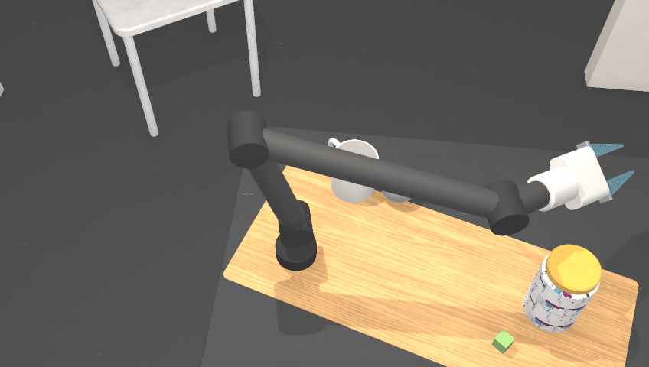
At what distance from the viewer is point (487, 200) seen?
0.938m

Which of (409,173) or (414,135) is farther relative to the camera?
(414,135)

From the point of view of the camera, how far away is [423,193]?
3.061ft

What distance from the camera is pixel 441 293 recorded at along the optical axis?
3.759ft

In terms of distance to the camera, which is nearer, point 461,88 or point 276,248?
point 276,248

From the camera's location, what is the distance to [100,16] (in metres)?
2.332

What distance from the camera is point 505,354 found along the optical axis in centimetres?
108.4

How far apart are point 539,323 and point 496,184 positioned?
0.914 ft

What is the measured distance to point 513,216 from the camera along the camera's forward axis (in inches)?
36.48

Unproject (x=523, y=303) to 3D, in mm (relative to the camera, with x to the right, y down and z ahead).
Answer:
(324, 196, 1137)

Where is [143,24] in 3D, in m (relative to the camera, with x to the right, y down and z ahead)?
(-0.511, -0.451, 1.967)

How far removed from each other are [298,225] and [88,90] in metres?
1.622

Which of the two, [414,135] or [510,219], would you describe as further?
[414,135]

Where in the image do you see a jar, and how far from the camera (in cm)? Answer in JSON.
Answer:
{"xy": [562, 287], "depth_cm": 100.4}

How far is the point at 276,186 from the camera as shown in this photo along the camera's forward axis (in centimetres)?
99.4

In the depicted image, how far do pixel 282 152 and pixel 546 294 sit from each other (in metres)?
0.455

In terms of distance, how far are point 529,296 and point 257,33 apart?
180.1cm

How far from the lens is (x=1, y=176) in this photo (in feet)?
7.257
